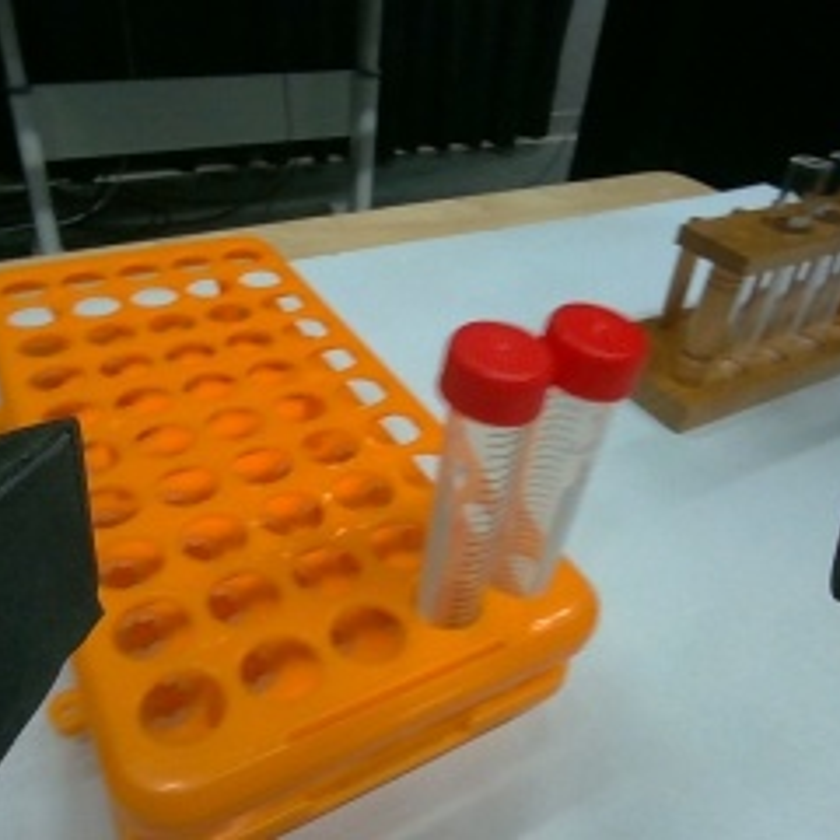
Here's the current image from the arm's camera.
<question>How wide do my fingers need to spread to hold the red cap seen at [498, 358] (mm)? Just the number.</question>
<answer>19</answer>
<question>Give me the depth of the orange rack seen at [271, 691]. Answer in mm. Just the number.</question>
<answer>173</answer>
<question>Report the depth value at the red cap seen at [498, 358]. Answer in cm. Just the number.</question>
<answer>14.1</answer>
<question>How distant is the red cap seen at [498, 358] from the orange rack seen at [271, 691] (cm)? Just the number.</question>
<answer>9.3</answer>
